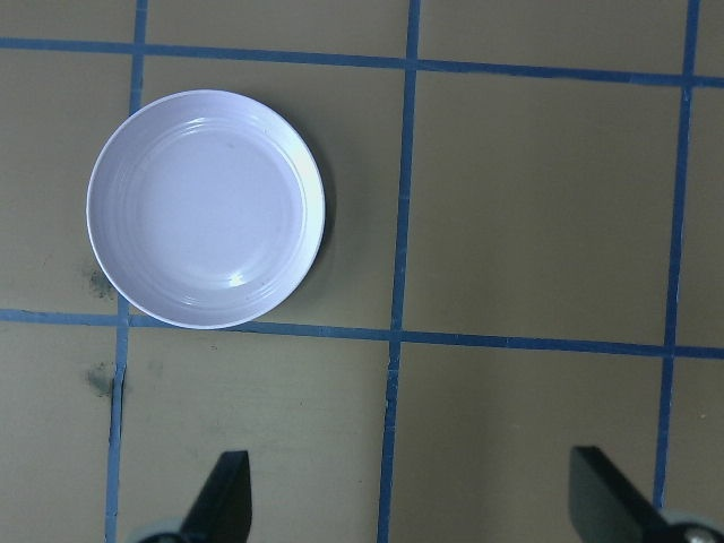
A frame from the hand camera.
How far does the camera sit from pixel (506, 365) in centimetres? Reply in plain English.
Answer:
Approximately 45.7 centimeters.
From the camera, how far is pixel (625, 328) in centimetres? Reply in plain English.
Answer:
Pixel (625, 328) sits about 45.6 centimeters away.
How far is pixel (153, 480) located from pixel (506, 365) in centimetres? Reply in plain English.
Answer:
Somewhere around 32.5 centimeters.
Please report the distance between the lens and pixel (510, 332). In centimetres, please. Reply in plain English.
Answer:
It's 45.7 centimeters away.
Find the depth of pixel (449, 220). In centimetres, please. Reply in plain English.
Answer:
That's 45.6 centimeters.
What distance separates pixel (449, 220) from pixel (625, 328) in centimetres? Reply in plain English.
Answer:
approx 18.0 centimeters
